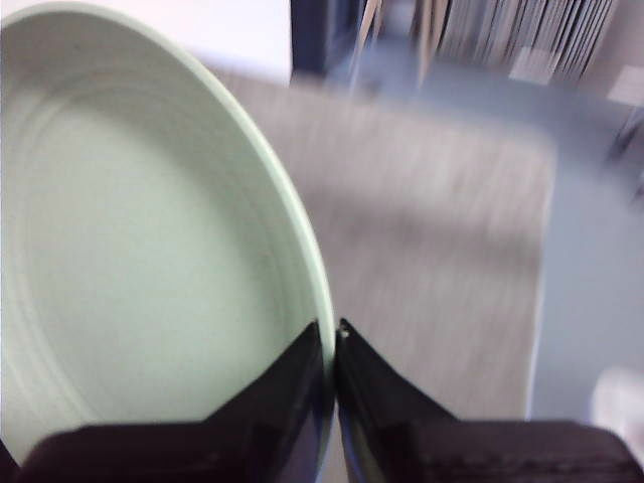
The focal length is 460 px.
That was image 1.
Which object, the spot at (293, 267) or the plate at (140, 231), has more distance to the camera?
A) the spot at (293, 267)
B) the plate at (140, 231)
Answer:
B
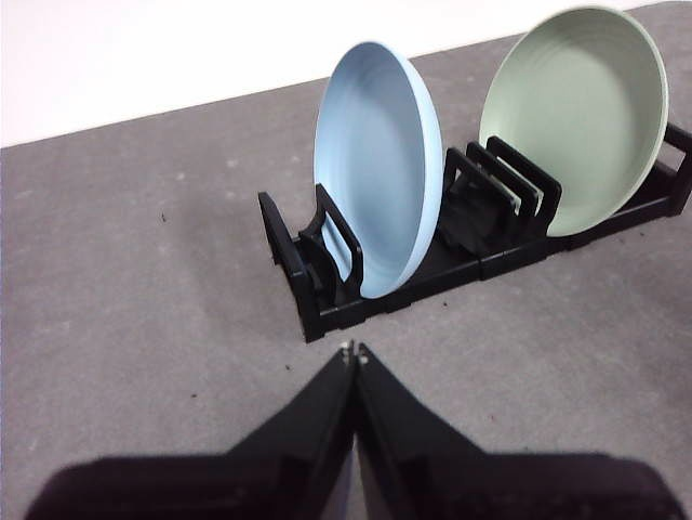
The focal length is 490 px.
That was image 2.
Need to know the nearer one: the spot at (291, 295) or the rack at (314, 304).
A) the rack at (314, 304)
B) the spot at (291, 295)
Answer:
A
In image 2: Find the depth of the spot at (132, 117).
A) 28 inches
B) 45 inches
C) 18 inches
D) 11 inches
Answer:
A
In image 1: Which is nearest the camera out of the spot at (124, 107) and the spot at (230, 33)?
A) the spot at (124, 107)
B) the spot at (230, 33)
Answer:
A
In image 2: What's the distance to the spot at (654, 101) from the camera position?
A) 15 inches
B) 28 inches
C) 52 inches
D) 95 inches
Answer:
A
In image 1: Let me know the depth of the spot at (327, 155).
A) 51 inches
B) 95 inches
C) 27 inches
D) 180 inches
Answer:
C
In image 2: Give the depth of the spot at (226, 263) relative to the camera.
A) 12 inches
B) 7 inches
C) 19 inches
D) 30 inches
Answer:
C
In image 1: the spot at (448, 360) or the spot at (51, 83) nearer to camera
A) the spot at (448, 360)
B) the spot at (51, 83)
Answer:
B
